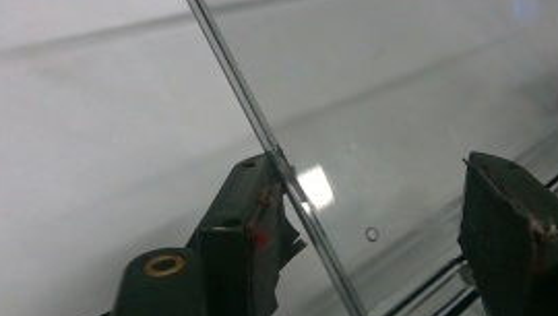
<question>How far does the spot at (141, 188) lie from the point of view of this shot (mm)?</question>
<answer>149 mm.</answer>
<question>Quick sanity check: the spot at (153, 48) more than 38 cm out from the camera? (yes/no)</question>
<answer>No.</answer>
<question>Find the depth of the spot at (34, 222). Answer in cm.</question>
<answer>13.6 cm.</answer>
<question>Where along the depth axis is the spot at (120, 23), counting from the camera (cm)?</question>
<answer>19.6 cm.</answer>
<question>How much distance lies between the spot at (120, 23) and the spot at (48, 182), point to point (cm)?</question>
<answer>8.1 cm.</answer>
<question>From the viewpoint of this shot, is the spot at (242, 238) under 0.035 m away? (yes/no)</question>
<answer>No.</answer>
